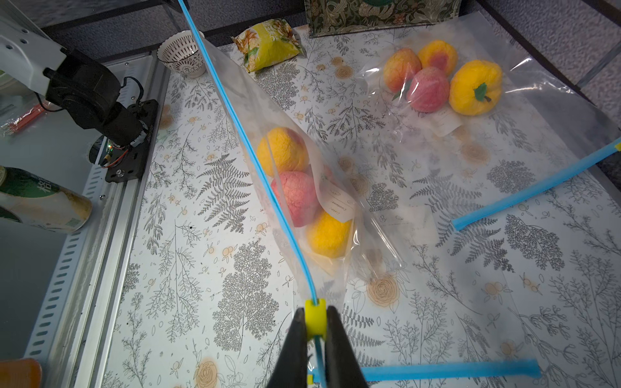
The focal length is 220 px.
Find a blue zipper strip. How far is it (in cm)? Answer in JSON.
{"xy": [460, 222], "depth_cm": 29.2}
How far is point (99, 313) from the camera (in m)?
0.314
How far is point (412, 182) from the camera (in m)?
0.341
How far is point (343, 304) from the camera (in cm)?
27.5
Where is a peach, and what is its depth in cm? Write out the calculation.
Position in the image: (402, 66)
Edge pixels: (389, 58), (409, 78)
Size in the image = sqrt((409 - 389)**2 + (78 - 58)**2) = 28 px
True size ~ 5.1 cm
Distance = focal length * true size / size in the image = 220 * 5.1 / 28 = 40.1 cm
